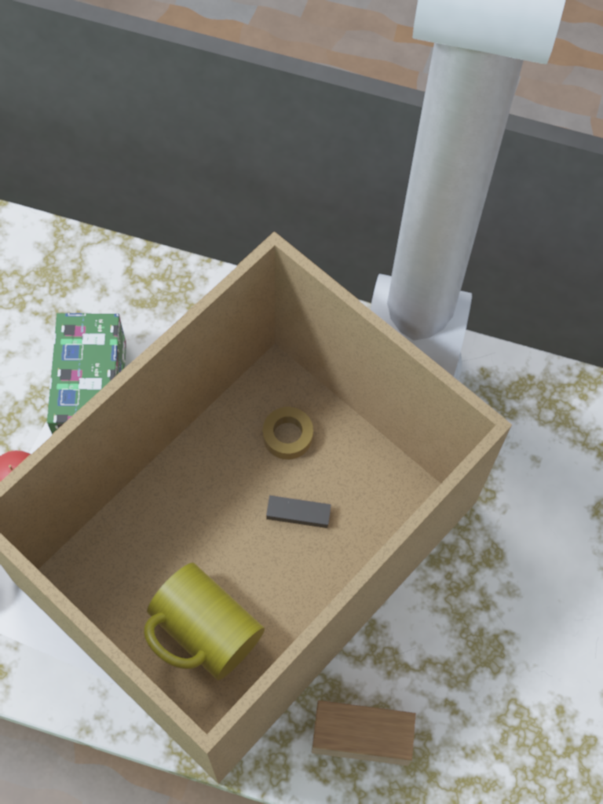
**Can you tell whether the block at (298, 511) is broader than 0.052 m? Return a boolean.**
False

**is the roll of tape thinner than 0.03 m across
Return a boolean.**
False

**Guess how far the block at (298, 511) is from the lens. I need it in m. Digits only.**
1.3

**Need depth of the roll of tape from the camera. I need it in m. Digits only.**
1.3

